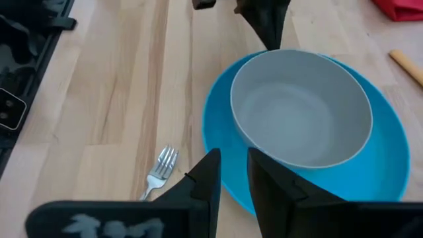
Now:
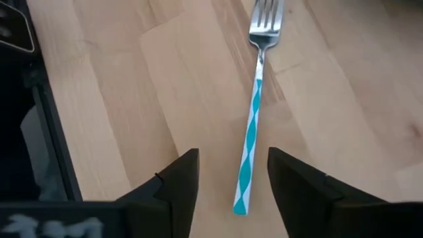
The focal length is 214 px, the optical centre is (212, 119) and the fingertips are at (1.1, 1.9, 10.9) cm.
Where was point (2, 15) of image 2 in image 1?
[9, 105]
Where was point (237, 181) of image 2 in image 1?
out of view
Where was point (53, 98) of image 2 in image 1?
[8, 159]
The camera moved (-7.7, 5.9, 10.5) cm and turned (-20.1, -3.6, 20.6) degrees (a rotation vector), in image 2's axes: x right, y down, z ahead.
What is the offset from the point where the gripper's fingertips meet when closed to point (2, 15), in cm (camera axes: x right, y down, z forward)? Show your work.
In image 1: (9, 105)
Lens distortion: small
With the camera's turn undone = (9, 105) rotated by (20.1, 3.6, -20.6) degrees = (23, 101)
Parallax in y = 101 - 15 = 86 px
Pixels from centre = 101 - 119 = -18 px
Depth = (focal length * move down - pixels from centre * move ahead) / parallax = (214 * 5.9 - (-18) * 10.5) / 86 = (1262.6 - (-189)) / 86 = 1451.6 / 86 = 16.9 cm
Right of the camera ≈ -16.8 cm
Down from the camera ≈ -8.3 cm
Offset = (right, down, depth) - fingertips = (-16.8, -8.3, 16.9) - (1.1, 1.9, 10.9) = (-17.9, -10.2, 6.0) cm
Between the fingers? no
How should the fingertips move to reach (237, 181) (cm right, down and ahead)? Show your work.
In image 1: out of view, so can't triangulate
Estimated depth ≈ 14.9 cm
Right of the camera = (x - centre x) * depth / focal length = (237 - 212) * 14.9 / 214 = 1.7 cm
Down from the camera = (y - centre y) * depth / focal length = (181 - 119) * 14.9 / 214 = 4.3 cm
Offset = (right, down, depth) - fingertips = (1.7, 4.3, 14.9) - (1.1, 1.9, 10.9) = (0.6, 2.4, 4.0) cm
Between the fingers? no
